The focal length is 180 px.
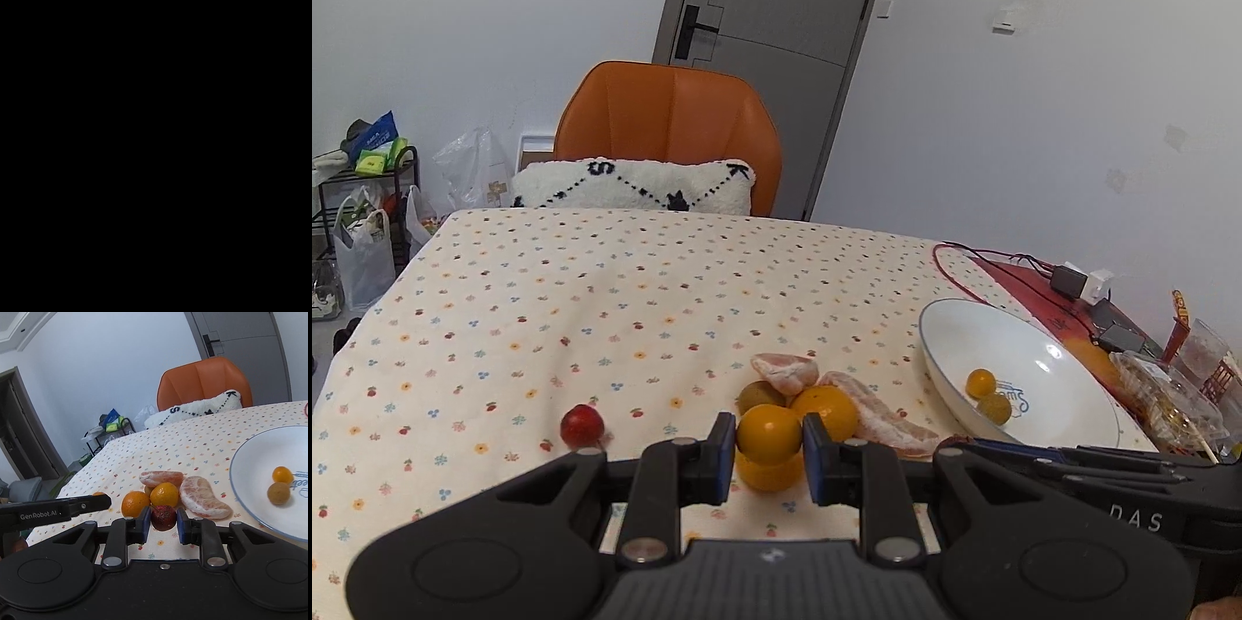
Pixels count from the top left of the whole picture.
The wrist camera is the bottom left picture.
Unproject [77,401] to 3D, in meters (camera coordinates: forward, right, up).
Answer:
(2.123, -1.038, 0.868)

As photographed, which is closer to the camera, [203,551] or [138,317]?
[203,551]

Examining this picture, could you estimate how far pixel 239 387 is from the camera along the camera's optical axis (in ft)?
2.336

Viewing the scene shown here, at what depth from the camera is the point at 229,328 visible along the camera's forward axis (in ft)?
3.888

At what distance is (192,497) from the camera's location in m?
0.208

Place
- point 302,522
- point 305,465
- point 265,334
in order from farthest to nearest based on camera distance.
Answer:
point 265,334 → point 305,465 → point 302,522

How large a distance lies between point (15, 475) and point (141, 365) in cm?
216.3

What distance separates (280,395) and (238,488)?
1.892 metres

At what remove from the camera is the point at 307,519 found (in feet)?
0.412

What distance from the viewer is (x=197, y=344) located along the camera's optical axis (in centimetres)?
138.8

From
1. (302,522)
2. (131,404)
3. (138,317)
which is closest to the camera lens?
(302,522)

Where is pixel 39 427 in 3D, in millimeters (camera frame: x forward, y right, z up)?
(2297, -1802, 597)

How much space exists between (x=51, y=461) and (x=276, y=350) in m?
3.444

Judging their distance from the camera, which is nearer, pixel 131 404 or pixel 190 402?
pixel 190 402

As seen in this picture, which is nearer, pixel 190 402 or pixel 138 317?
pixel 190 402

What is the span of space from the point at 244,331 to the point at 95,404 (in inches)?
75.25

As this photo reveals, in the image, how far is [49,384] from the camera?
2.055 m

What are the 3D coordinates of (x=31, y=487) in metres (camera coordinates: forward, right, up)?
(1.306, -1.106, -0.186)

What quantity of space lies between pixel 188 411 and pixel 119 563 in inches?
30.98

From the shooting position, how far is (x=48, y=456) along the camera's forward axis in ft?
8.494

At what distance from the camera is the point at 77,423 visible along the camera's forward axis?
233.2 cm

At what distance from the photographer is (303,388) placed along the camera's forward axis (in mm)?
1010

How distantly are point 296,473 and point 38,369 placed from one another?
9.847ft
